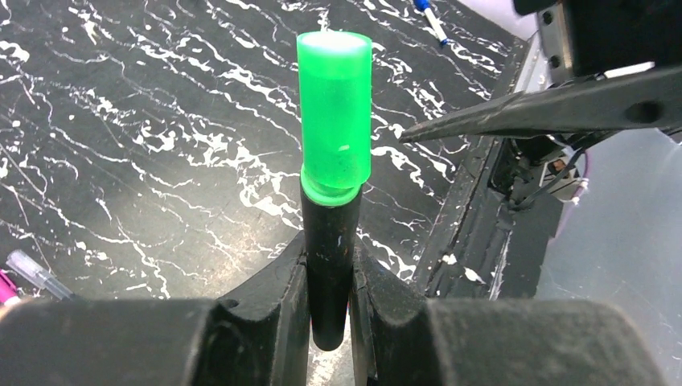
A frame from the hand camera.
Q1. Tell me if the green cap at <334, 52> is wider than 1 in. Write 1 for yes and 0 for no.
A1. 0

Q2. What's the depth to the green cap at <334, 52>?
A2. 0.066 m.

